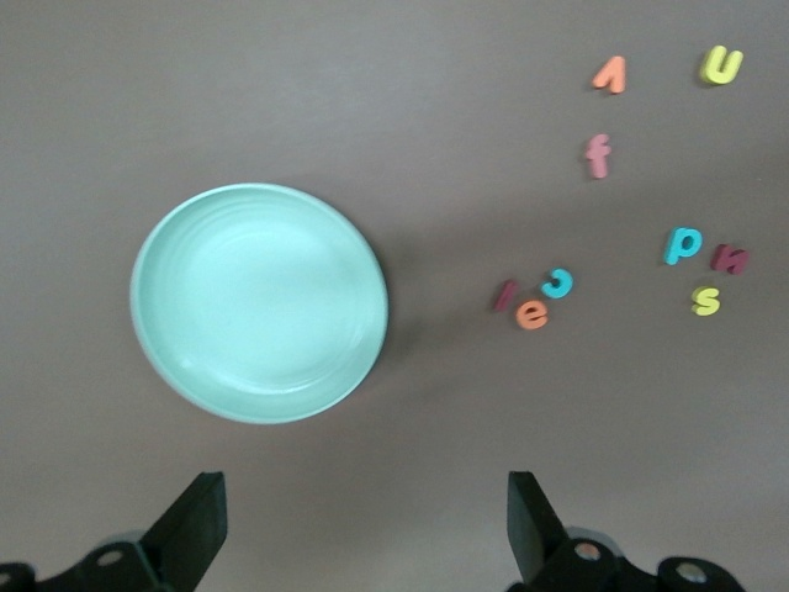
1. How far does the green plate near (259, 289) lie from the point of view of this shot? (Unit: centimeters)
39.0
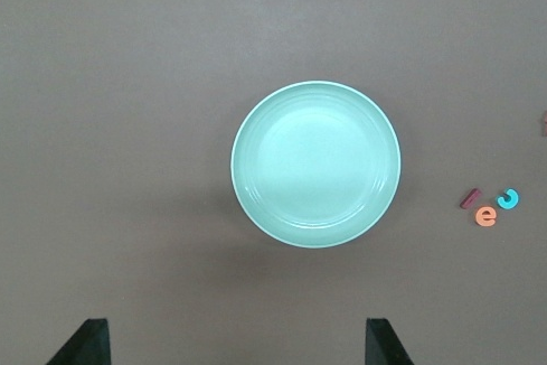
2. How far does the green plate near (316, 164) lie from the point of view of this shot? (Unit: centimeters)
52.3
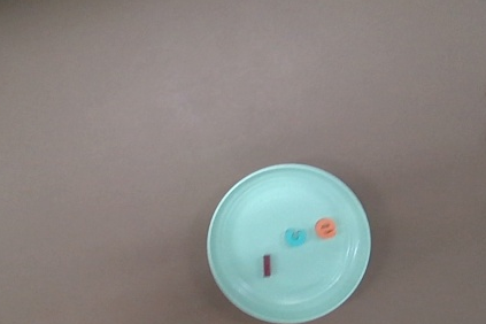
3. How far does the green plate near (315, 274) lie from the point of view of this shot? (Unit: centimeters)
56.1
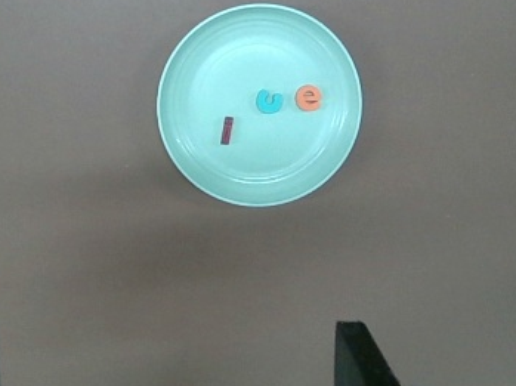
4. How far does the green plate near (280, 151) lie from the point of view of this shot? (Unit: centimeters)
57.8
